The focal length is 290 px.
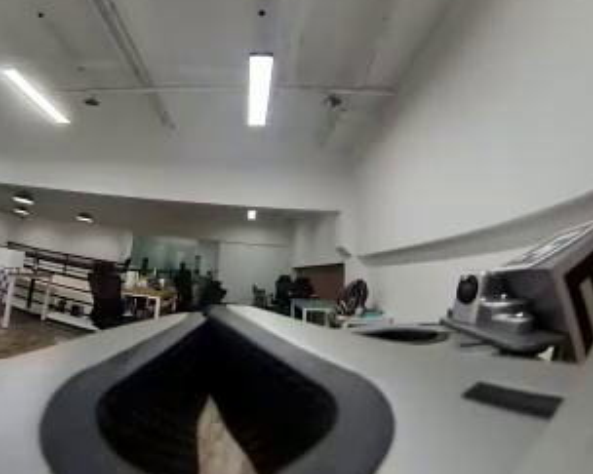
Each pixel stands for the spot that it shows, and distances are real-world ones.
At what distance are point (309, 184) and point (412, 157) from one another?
1953 millimetres

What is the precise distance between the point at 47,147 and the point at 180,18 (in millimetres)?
3554

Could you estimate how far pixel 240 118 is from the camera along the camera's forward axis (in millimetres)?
4164

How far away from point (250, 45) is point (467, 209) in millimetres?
2480

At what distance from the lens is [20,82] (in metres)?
1.821

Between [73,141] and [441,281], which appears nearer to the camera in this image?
[441,281]

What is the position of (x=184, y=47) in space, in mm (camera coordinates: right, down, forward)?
(-1106, -2002, 2528)

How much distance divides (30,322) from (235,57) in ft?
14.599

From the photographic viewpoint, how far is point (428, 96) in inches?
98.10

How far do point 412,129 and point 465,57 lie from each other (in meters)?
0.960

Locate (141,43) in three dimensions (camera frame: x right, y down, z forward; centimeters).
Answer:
(-156.2, -203.7, 235.9)

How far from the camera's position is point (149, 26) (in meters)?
2.137

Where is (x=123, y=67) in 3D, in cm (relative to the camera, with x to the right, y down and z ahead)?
(-210.6, -212.0, 284.1)

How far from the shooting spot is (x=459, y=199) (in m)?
2.244

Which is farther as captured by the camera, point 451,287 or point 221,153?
point 221,153

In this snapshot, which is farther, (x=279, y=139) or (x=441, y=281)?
(x=279, y=139)

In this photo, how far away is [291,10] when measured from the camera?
2048 mm

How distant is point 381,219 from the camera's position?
3.639 m

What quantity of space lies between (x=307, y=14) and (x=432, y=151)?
1.629 meters

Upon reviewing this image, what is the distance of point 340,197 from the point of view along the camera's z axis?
4650 mm

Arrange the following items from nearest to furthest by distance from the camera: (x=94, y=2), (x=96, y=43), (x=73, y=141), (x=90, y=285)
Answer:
(x=94, y=2), (x=96, y=43), (x=90, y=285), (x=73, y=141)

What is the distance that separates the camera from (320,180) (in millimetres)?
4633

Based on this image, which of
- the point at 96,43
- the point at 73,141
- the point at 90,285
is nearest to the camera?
the point at 96,43
